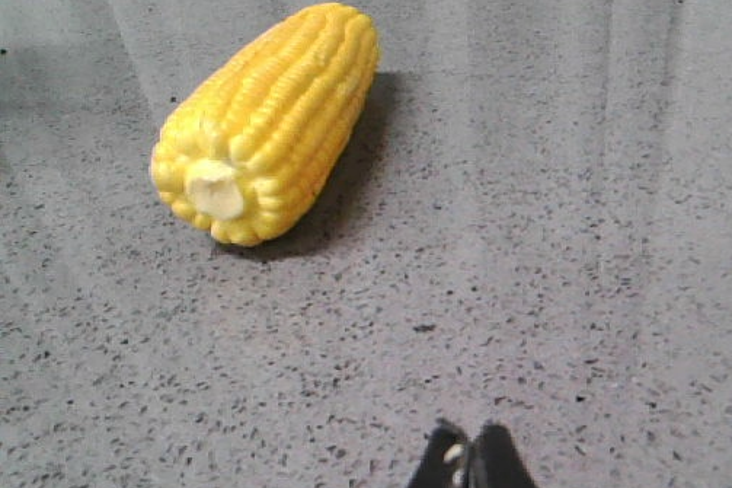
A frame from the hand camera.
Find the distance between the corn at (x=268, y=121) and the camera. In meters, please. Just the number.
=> 0.217
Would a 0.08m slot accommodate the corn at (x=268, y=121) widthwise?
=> Yes.
